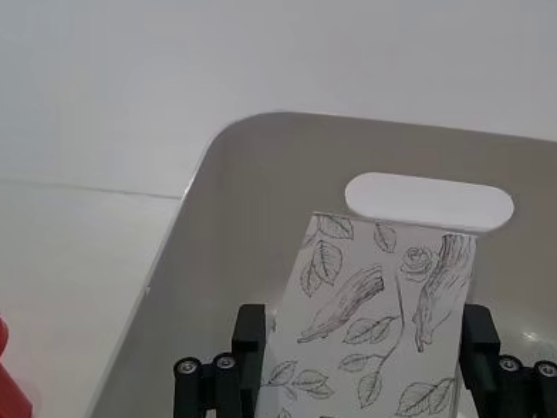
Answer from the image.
Who is nearer to the camera, the spot at <158, 159> or the spot at <401, 34>?
the spot at <158, 159>
Depth to the spot at <91, 113>, please. In millimeters, please.
464 mm
The spot at <68, 165> is how far from the camera in millimeters?
428 mm
depth from camera for the spot at <141, 142>
In millimeters, please.
442 mm
Please estimate how far the spot at <401, 34> lies from the spot at <365, 110>. In millimeters, please.
121 mm
What depth would a depth sensor at the camera report for the spot at <421, 87> in millimeters?
480 mm
